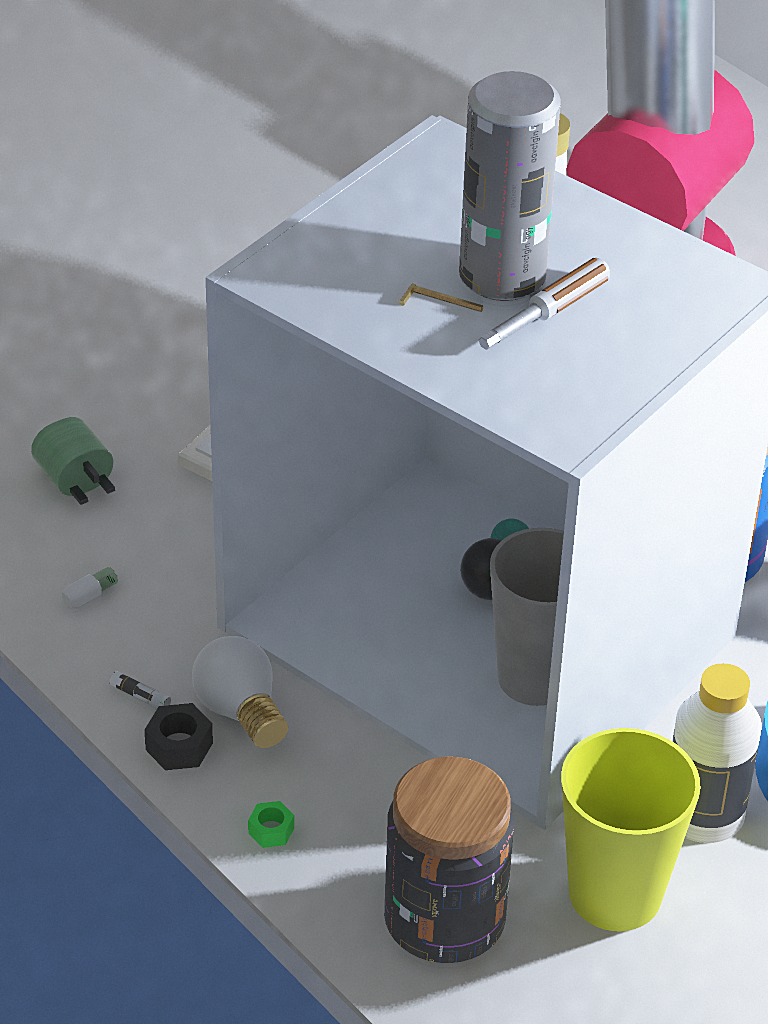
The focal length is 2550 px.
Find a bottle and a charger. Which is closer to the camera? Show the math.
Bottle: pixel (720, 750), depth ≈ 157.0 cm
Charger: pixel (73, 458), depth ≈ 182.4 cm
Comparison: 157.0 < 182.4
Closer: bottle
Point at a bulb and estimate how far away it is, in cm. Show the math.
Location: (240, 687)
Opposite edges: (200, 651), (281, 714)
Apparent size = √((281 − 200)² + (714 − 651)²) = 103 px
Actual size ≈ 7.0 cm
Depth = focal length × actual size / apparent size = 2550 × 7.0 / 103 = 173.3 cm
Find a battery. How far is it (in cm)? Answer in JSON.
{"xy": [139, 690], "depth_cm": 170.1}
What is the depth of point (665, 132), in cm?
189.7
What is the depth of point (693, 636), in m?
1.694
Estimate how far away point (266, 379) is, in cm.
164.4
